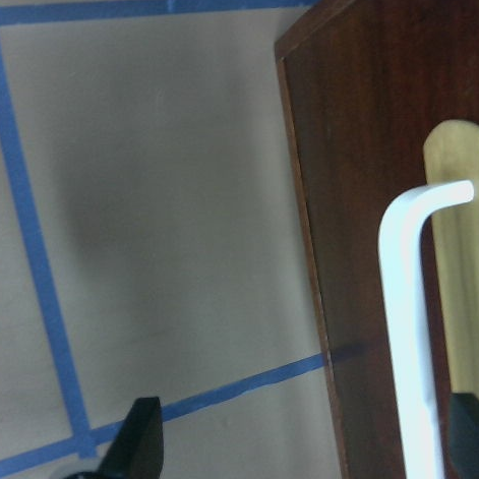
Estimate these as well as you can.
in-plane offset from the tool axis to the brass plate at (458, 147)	0.055m right, then 0.088m up
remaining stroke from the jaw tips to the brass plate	0.016m
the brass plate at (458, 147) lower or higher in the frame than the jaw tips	Higher
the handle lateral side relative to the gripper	Right
